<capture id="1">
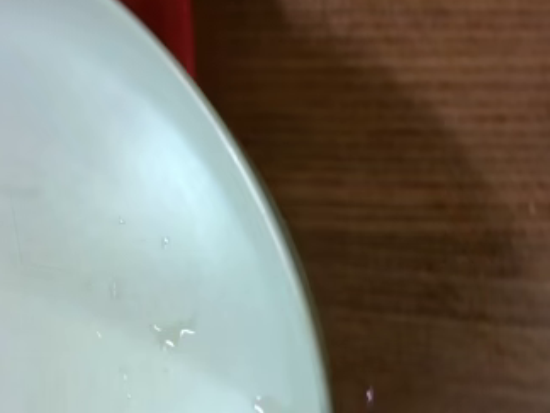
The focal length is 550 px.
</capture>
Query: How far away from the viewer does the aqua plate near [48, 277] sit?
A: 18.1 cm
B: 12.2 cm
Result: B
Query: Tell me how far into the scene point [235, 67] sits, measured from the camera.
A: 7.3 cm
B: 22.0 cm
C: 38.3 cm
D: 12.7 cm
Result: D
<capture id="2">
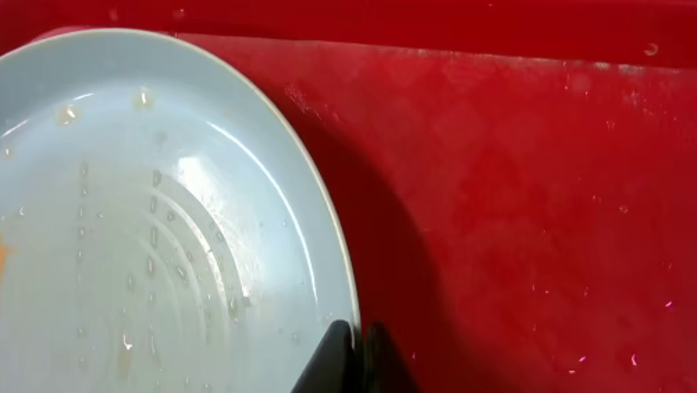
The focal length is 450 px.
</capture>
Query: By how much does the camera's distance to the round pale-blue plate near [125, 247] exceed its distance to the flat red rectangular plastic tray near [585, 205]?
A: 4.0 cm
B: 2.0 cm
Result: B
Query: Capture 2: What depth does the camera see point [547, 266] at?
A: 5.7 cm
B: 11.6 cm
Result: B
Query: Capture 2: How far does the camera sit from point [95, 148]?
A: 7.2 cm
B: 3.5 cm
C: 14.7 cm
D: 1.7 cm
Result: C
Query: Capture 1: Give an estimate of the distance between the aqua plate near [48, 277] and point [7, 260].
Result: 1.0 cm
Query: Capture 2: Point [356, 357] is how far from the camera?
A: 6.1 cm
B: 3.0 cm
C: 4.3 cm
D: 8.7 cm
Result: D
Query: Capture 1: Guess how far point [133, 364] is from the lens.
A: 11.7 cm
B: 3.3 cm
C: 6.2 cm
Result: A
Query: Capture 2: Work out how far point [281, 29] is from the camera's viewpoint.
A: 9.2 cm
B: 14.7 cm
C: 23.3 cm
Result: B
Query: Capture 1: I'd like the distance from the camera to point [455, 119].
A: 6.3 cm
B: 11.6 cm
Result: B
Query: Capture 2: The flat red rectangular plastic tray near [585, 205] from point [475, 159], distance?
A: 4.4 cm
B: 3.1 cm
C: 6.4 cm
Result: B
